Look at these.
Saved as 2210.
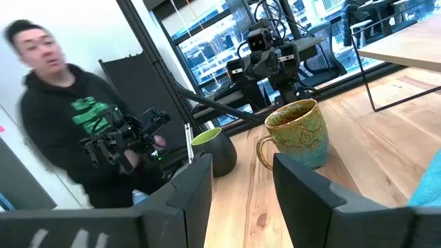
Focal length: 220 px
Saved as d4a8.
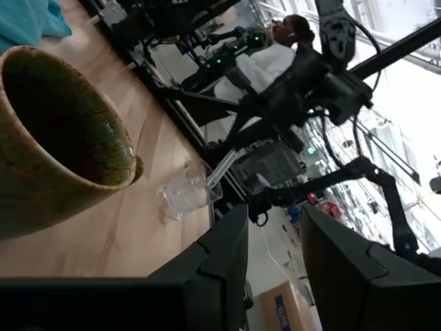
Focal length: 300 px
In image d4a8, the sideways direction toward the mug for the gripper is left.
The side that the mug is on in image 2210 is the right.
